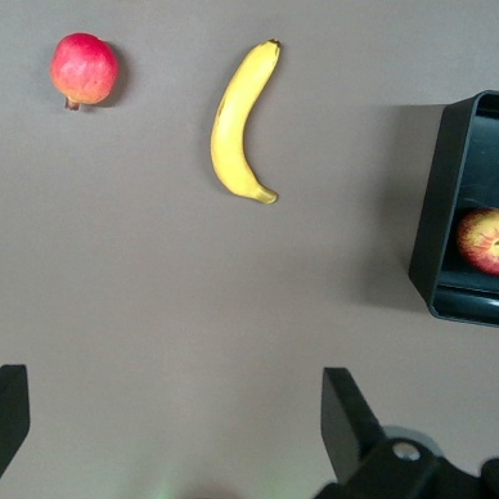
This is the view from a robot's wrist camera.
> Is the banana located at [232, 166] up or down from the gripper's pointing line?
up
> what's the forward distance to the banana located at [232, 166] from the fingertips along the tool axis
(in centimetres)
43.2
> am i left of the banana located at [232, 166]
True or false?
True
